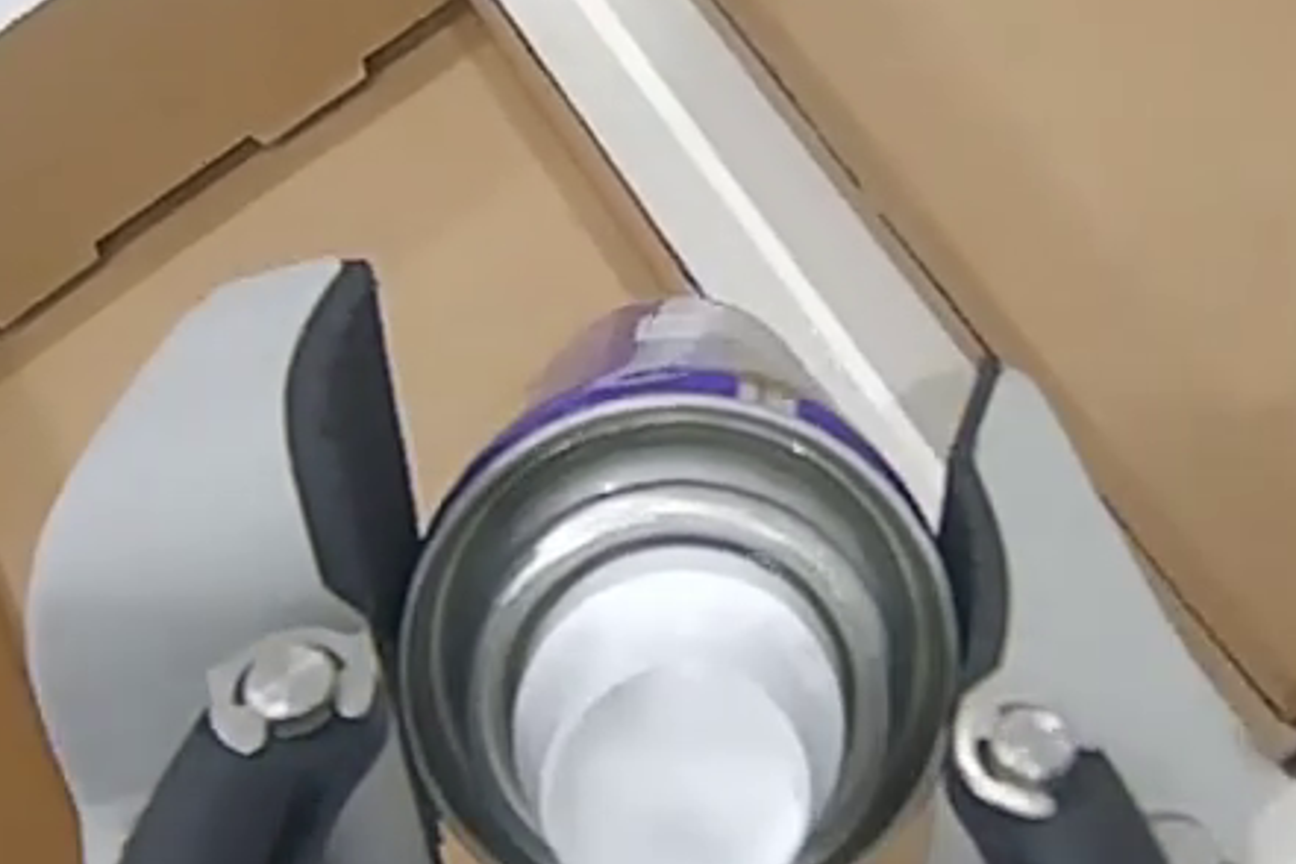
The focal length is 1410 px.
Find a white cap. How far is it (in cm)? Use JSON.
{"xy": [680, 695], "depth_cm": 9.9}
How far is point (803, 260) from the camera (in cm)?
36.5
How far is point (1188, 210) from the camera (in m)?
0.340
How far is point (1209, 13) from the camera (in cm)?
35.5
